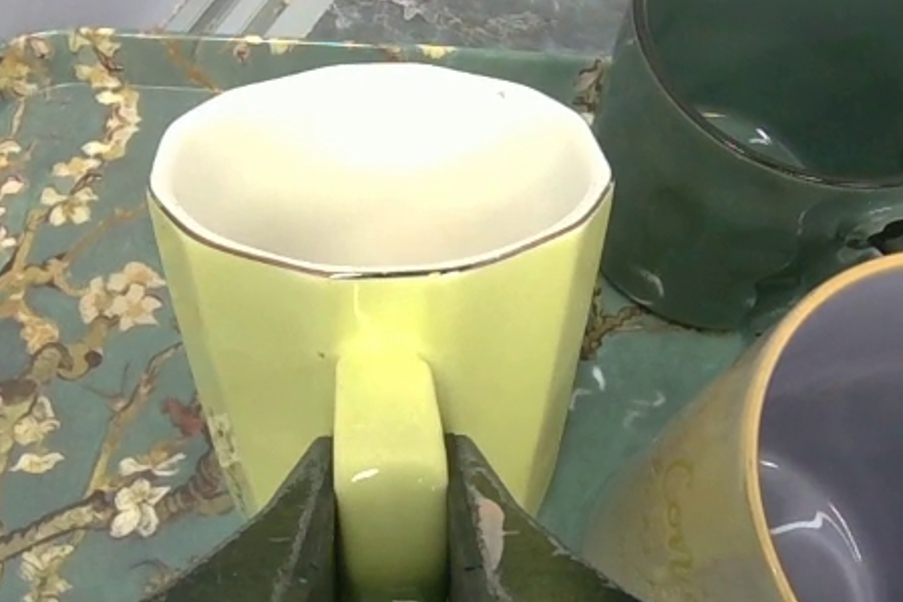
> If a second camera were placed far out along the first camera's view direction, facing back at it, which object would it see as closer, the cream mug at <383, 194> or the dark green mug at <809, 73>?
The dark green mug.
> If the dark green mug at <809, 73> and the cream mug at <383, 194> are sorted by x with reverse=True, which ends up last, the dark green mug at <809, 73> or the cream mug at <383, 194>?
The cream mug.
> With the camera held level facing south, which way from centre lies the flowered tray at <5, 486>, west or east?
East.
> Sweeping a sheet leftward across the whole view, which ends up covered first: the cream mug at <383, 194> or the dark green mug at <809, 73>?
The dark green mug.
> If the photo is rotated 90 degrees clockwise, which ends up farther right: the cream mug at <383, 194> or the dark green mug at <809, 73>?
The dark green mug.
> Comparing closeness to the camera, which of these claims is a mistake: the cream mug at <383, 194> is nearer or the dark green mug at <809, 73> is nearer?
The dark green mug is nearer.
